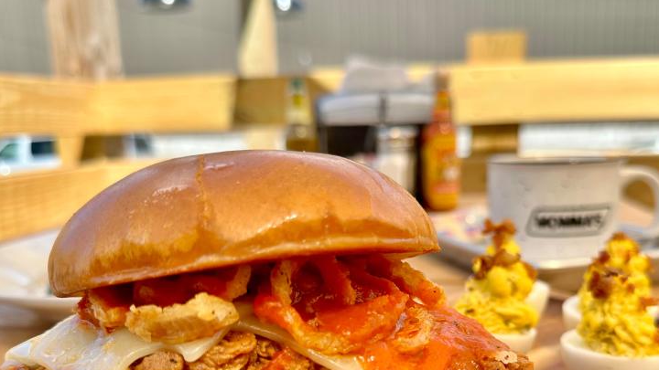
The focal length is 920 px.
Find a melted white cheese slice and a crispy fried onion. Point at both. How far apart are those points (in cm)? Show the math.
Melted white cheese slice: at (124, 347), depth ≈ 27.0 cm
Crispy fried onion: at (350, 302), depth ≈ 28.7 cm
Offset in the image plane ≈ 6.7 cm
Depth offset = 28.7 - 27.0 = 1.7 cm
Distance = sqrt(offset in the image plane^2 + depth offset^2) = sqrt(6.7^2 + 1.7^2) = 6.9 cm
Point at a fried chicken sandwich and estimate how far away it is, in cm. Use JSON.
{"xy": [247, 356], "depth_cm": 27.4}
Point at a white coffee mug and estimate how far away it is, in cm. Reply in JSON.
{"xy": [568, 203], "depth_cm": 54.4}
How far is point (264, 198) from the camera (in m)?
0.268
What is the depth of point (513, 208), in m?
0.561
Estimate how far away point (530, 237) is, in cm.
55.6
